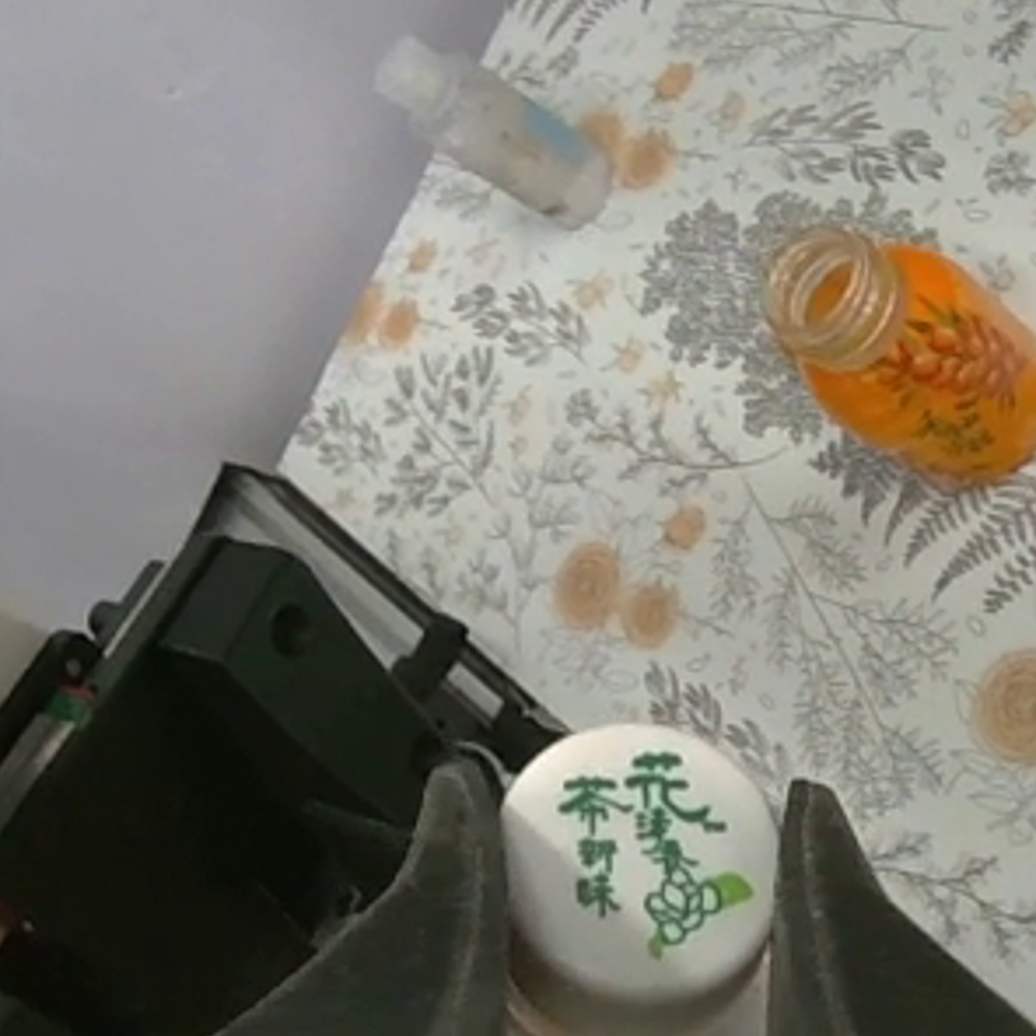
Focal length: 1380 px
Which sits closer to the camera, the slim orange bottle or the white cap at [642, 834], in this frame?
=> the white cap
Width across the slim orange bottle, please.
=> 60 mm
